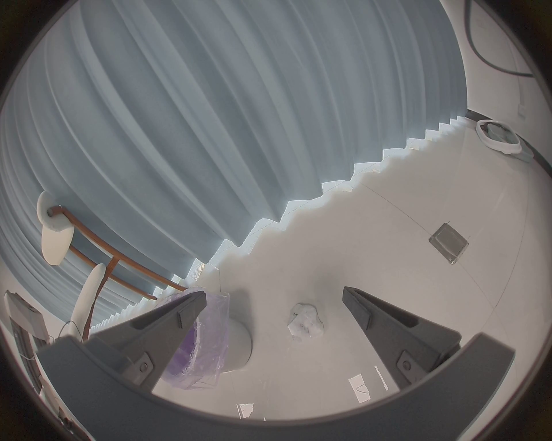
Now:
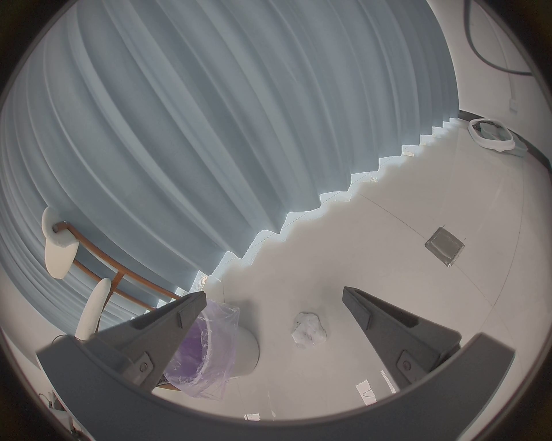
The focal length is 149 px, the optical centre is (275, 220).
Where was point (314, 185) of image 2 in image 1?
[316, 174]
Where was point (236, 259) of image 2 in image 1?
[234, 247]
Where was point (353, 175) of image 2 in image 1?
[356, 165]
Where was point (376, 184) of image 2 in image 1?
[379, 175]
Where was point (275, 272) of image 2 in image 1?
[273, 261]
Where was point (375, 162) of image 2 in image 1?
[378, 153]
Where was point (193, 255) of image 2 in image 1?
[190, 242]
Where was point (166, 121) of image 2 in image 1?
[165, 103]
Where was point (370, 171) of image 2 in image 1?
[374, 162]
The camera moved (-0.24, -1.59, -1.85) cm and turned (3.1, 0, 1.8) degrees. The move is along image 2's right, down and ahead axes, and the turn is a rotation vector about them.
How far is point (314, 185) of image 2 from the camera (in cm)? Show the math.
Match in image 1: (316, 174)
Lens distortion: small
With the camera's turn undone = (316, 174) rotated by (-3.1, 0, -1.8) degrees = (314, 181)
Disparity in y = 181 - 185 = -4 px, too small to triangulate
Depth ≈ 58.8 cm
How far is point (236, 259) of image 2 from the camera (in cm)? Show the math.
Match in image 1: (234, 247)
Lens distortion: small
With the camera's turn undone = (234, 247) rotated by (-3.1, 0, -1.8) degrees = (235, 257)
Disparity in y = 257 - 259 = -2 px, too small to triangulate
Depth ≈ 69.8 cm
